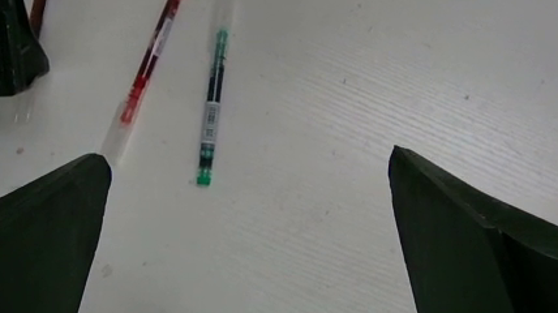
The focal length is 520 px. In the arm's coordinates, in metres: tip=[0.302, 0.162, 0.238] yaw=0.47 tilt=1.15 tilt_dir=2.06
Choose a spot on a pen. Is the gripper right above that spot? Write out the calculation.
Pen: at (224, 4)
Where the gripper would land: (274, 209)
Error right in the picture ≈ -0.034 m
Error up in the picture ≈ 0.151 m
Picture right, in the arm's axes = (cos(yaw), sin(yaw)) = (cos(0.47), sin(0.47)) = (0.892, 0.453)
Picture up, in the arm's axes = (-sin(yaw), cos(yaw)) = (-0.453, 0.892)
Move = error right × picture right + error up × picture up = -0.034 × (0.892, 0.453) + 0.151 × (-0.453, 0.892) = (-0.099, 0.119) m
Target = tip + move = (0.302, 0.162) + (-0.099, 0.119) = (0.203, 0.281) m
Distance to move = √((-0.099)² + 0.119²) = 0.155 m
Lined up (within 0.02 m)? 0.155 ≥ 0.02, so no
